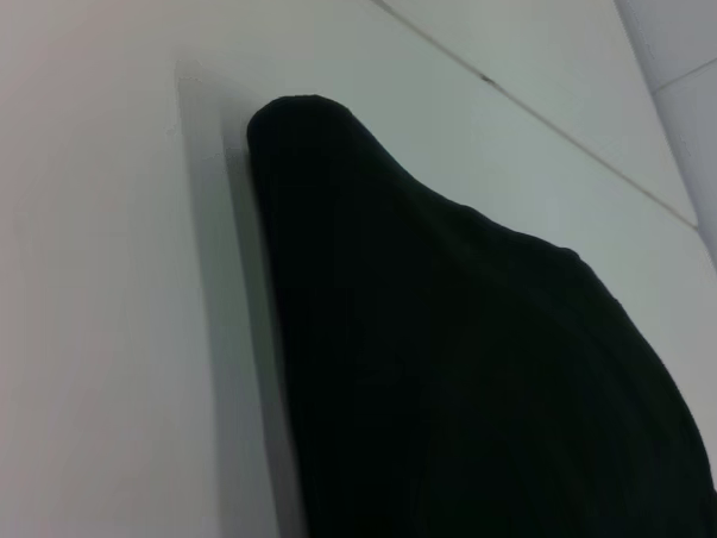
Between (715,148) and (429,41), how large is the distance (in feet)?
1.801

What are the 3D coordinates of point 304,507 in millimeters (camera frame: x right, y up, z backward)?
(-15, -67, -204)

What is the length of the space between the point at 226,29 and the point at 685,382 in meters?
0.440

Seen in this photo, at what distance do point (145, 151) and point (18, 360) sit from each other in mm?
76

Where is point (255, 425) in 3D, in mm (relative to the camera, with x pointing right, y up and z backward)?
(-29, -43, -200)

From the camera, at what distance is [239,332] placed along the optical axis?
8.24 inches

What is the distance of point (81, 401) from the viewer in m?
0.162

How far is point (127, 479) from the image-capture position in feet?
0.536

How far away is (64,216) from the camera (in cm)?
17.8

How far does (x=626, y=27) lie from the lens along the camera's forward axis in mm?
902

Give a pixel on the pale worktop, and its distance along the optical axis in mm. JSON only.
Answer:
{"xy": [90, 341], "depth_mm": 170}

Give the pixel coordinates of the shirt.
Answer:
[471, 366]

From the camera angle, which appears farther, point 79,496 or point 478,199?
point 478,199

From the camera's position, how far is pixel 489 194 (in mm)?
394

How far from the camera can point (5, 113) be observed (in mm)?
176

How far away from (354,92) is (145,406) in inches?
7.45

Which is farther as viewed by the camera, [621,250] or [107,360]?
[621,250]

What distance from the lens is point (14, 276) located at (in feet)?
0.531

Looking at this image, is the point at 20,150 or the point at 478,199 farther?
the point at 478,199
